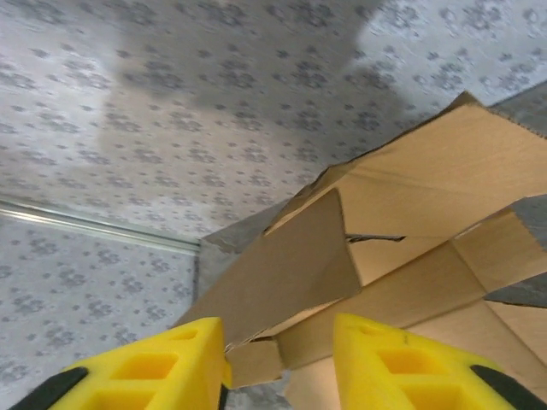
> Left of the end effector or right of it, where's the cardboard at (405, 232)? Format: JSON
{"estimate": "right"}
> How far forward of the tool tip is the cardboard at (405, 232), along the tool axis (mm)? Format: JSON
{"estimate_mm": 109}
